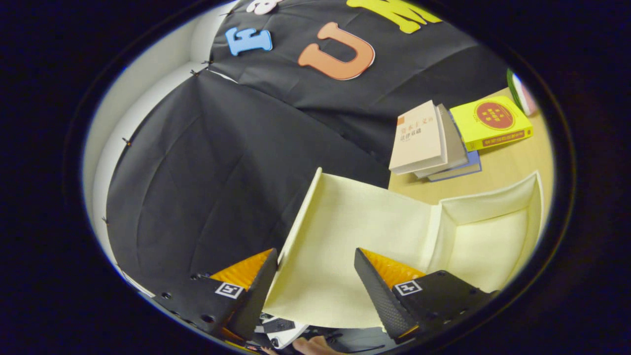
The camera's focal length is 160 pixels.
### Distance of the spot at (292, 107) from camera < 40 centimetres?
Nope

### Estimate the distance from the camera to the spot at (237, 143). Use cm. Number only.
76.7

### How far away from the viewer does the spot at (301, 133) sit (cm)? Number only.
82.3

### How far off is the spot at (365, 266) from whoever took this picture (cm)? Number only.
11.0

